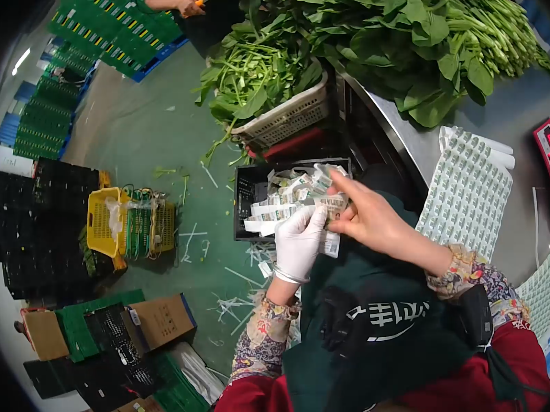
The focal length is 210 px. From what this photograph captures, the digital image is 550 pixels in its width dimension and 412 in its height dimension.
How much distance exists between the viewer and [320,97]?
0.694m

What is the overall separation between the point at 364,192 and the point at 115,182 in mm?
2616

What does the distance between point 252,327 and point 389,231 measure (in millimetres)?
245

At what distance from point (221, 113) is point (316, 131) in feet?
1.508

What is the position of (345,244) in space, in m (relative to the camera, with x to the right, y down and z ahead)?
(0.137, 0.076, 0.391)

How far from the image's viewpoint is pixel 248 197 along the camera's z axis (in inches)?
48.18

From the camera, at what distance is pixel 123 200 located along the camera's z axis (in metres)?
1.032

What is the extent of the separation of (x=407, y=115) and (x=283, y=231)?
1.073ft

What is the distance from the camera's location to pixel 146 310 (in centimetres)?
106.3

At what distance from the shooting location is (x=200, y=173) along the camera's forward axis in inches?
56.74

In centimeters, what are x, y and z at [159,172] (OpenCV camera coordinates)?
(-99.1, -28.6, 159.7)

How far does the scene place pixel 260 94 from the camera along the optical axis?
683 mm

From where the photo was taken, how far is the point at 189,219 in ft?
4.713

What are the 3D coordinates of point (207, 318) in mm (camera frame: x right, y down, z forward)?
(-511, 825, 1336)

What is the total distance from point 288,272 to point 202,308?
1.421 metres

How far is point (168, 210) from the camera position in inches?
56.11

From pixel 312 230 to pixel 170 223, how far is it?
1.448 m

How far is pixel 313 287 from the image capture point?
1.243 feet
